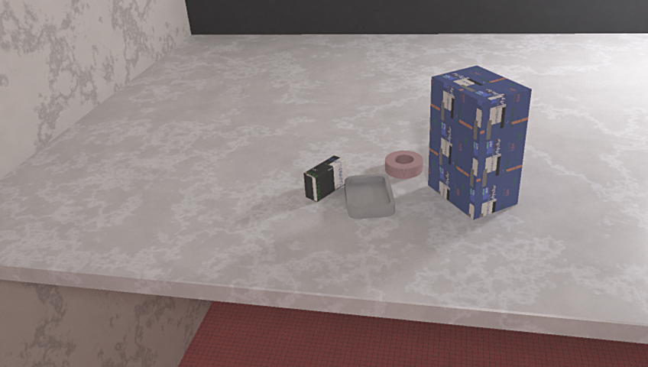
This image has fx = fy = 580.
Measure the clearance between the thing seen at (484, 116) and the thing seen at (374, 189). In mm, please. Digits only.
60
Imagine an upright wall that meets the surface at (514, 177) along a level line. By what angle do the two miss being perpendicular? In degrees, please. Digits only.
90
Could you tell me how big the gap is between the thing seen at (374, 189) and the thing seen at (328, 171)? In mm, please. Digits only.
7
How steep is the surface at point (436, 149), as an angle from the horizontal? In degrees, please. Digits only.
90
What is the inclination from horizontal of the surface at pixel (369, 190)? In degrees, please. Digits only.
0
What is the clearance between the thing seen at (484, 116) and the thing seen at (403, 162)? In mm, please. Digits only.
33
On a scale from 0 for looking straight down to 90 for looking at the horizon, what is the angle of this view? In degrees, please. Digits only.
59
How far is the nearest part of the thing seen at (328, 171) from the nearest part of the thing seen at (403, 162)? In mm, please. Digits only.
71
